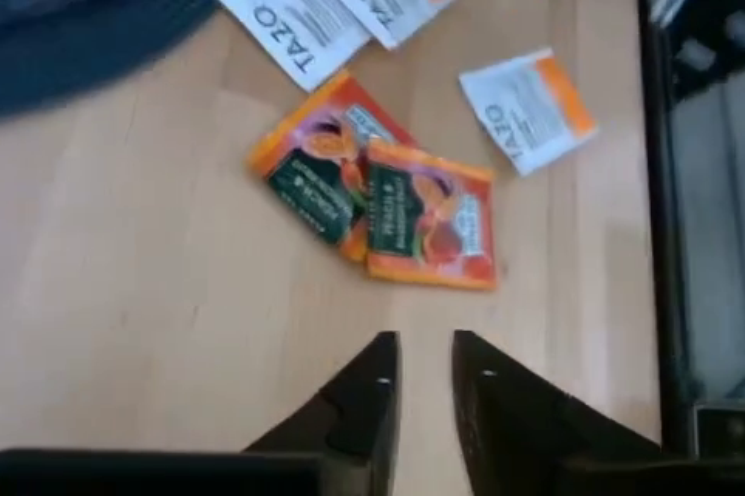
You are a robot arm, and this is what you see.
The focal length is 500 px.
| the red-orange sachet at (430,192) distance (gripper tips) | 5.8 inches |
